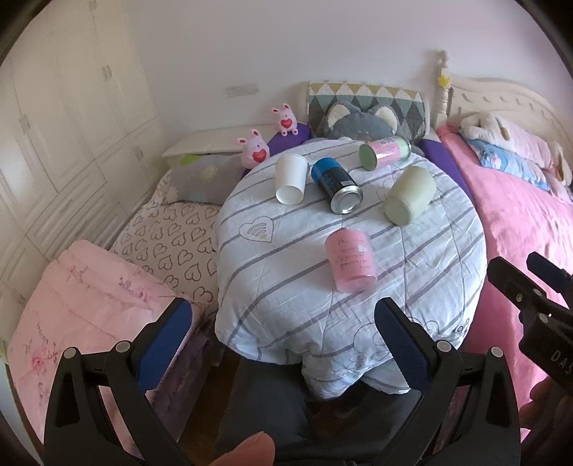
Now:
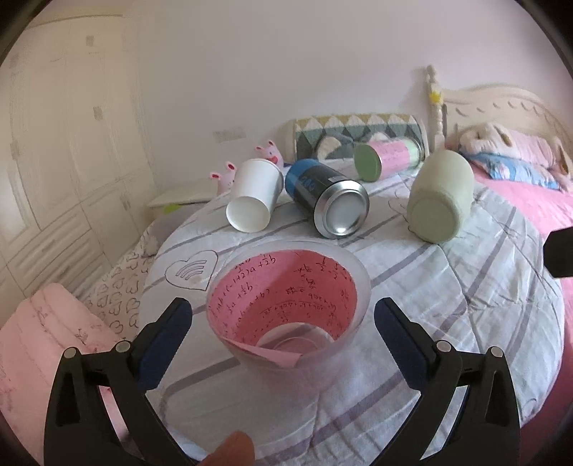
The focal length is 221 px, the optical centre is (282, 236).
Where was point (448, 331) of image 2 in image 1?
[390, 272]
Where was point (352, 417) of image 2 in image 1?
[345, 301]
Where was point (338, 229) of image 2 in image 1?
[343, 210]
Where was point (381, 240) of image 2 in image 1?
[367, 219]
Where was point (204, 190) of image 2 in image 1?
[218, 142]
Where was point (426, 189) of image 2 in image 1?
[395, 196]
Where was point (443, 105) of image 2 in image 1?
[450, 88]
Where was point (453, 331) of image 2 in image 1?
[392, 273]
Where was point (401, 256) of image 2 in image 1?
[376, 230]
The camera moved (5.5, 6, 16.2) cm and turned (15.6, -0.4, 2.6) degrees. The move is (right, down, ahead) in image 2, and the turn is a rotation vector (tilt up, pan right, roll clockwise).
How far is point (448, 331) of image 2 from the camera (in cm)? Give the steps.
Same point in image 1: (390, 272)
Lens distortion: too large to triangulate
Estimated depth ≈ 10.4 cm
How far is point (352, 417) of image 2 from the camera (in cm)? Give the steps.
Same point in image 1: (345, 301)
Lens distortion: too large to triangulate
Estimated depth ≈ 8.1 cm
